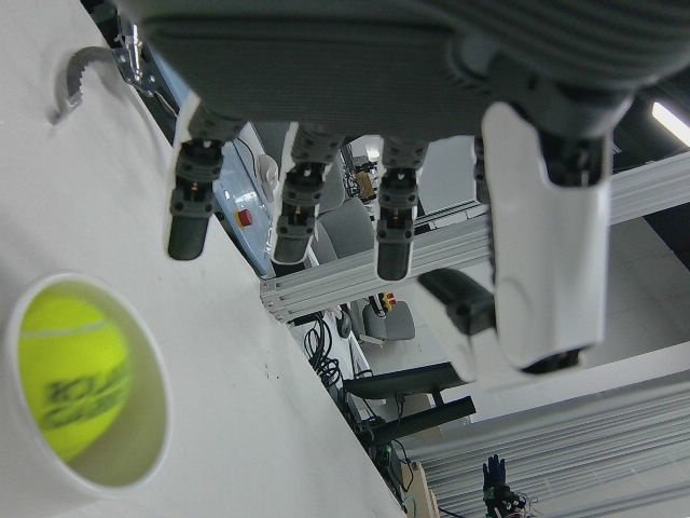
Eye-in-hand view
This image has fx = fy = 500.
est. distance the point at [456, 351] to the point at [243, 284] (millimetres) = 573
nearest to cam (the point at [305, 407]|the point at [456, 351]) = point at [456, 351]
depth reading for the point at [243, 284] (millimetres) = 658
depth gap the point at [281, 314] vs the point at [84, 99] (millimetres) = 312
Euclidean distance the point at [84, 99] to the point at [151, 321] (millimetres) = 195
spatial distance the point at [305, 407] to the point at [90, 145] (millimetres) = 501
